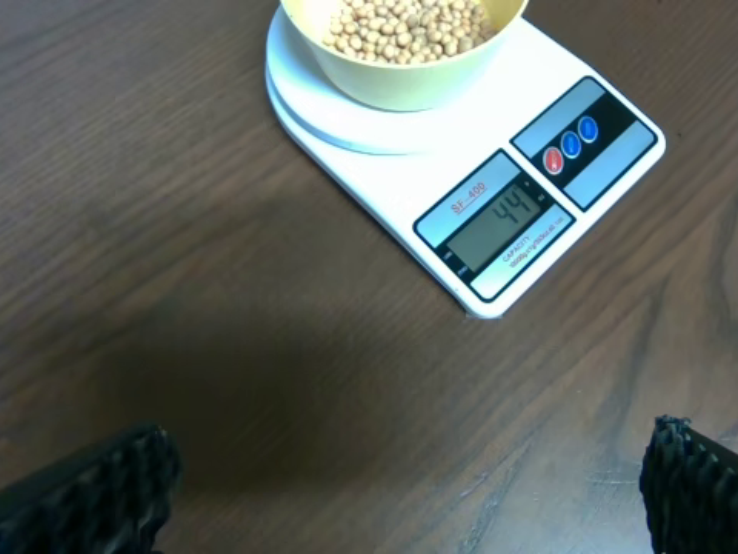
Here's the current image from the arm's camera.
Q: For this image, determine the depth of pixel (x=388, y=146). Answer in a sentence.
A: Pixel (x=388, y=146) lies at roughly 25.4 cm from the camera.
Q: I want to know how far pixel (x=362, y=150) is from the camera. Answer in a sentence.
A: In this image, the depth of pixel (x=362, y=150) is roughly 25.9 cm.
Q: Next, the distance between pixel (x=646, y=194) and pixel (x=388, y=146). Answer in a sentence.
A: In the real scene, pixel (x=646, y=194) and pixel (x=388, y=146) are separated by 14.7 cm, point to point.
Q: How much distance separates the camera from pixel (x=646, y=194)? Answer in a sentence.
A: The camera's distance to pixel (x=646, y=194) comes out to 26.5 cm.
